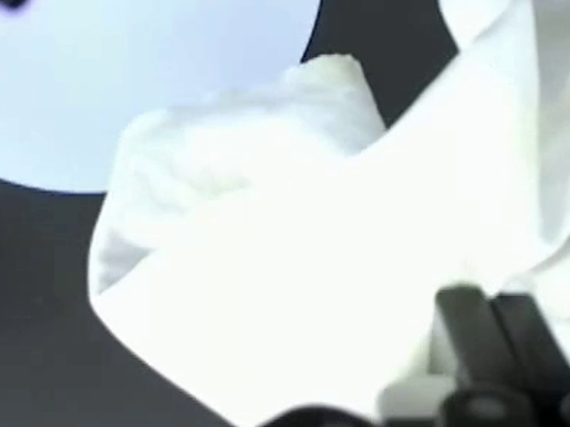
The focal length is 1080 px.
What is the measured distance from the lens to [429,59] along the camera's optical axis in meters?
0.52

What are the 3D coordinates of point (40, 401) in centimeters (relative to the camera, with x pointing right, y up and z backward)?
(-14.9, -11.5, -65.9)

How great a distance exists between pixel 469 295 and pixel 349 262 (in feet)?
0.08

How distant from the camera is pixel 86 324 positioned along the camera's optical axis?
625mm

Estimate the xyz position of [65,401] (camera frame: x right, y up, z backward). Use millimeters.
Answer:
(-134, -115, -658)

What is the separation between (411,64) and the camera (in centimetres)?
52.6

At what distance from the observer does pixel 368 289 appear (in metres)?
0.18

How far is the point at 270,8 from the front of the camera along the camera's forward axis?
519mm

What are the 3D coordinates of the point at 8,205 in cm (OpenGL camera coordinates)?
(-15.1, 0.4, -59.0)

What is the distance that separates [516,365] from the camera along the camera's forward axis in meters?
0.14

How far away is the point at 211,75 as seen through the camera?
1.768 ft

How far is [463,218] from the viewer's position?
176 millimetres

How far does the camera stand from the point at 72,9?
1.735 feet
